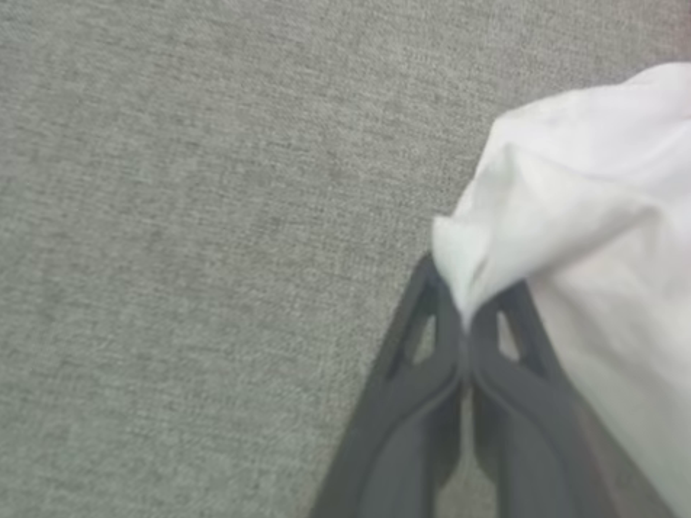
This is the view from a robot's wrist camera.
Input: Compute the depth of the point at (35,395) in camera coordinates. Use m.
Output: That's 0.144 meters.
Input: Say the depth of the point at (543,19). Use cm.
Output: It's 19.1 centimeters away.
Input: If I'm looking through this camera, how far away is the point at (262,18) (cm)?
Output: About 18.3 centimeters from the camera.
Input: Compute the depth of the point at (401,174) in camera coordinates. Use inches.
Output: 6.6 inches from the camera.
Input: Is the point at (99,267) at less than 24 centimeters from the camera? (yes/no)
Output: Yes
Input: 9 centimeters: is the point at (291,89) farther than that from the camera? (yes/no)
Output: Yes
